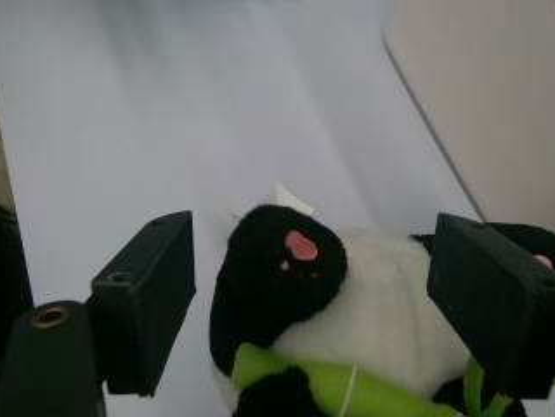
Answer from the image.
[request] How far back from the lens is the spot at pixel (120, 33)?
[reply] 34.1cm
[request] How far back from the lens is the spot at pixel (54, 54)?
[reply] 32.7cm
[request] How far back from the lens is the spot at pixel (75, 28)?
[reply] 34.0cm
